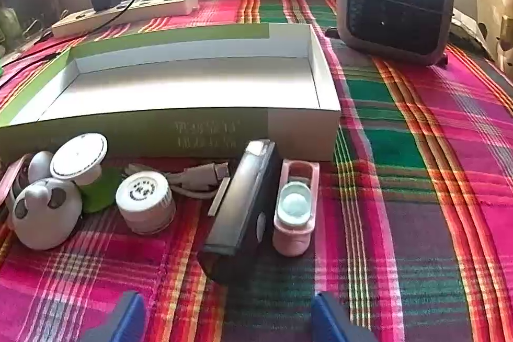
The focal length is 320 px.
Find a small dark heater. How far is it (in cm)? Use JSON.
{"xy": [395, 0], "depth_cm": 21.6}
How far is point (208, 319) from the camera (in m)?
0.127
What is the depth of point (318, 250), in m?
0.143
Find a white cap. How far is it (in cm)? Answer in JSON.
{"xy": [144, 199], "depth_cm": 14.8}
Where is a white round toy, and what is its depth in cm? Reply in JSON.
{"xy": [47, 213], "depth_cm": 15.1}
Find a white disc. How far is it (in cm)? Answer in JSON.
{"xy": [79, 154], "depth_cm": 15.5}
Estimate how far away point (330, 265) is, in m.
0.138
